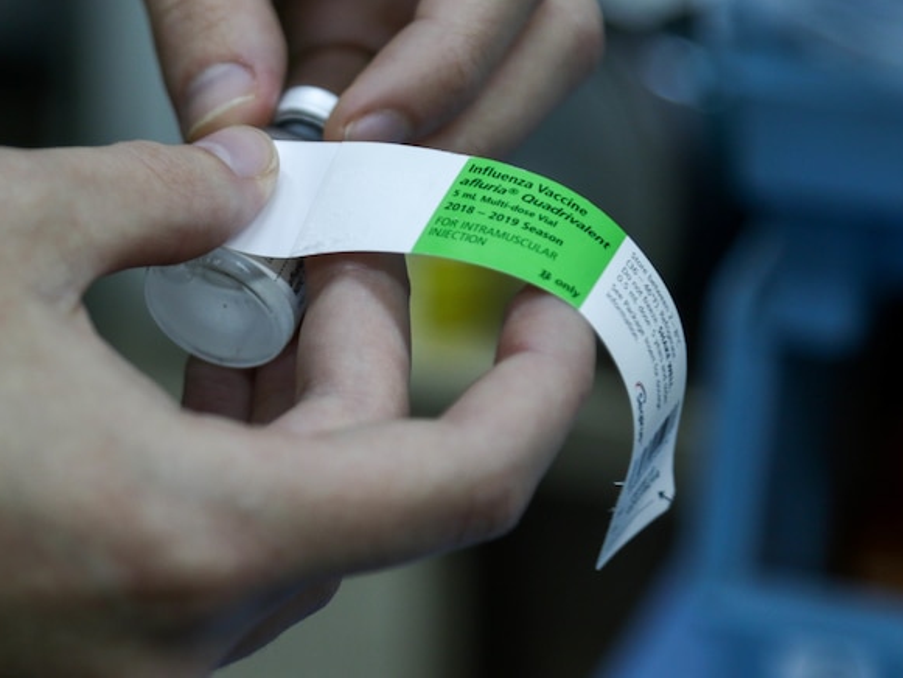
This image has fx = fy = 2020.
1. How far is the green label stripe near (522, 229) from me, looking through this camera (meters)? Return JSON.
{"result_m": 0.292}
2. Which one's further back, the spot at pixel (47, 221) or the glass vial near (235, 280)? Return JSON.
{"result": "glass vial near (235, 280)"}
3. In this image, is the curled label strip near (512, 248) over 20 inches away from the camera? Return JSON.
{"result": false}
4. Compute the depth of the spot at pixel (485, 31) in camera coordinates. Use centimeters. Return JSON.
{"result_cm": 32.5}
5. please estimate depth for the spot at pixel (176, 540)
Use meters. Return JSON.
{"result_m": 0.237}
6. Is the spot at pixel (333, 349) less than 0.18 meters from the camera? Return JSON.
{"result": false}
